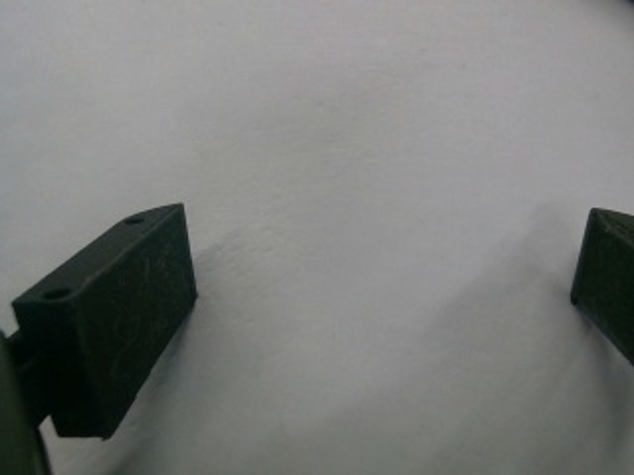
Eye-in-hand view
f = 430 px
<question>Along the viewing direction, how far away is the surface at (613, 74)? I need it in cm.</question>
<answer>12.4 centimeters or so.</answer>
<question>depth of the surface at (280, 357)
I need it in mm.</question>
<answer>Maybe 95 millimeters.</answer>
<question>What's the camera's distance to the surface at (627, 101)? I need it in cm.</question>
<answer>The depth is 11.9 centimeters.</answer>
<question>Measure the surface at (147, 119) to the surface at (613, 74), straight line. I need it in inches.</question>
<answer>Around 5.5 inches.</answer>
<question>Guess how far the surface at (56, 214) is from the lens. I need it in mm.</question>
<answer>114 millimeters.</answer>
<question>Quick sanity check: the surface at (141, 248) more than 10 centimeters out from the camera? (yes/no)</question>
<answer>No.</answer>
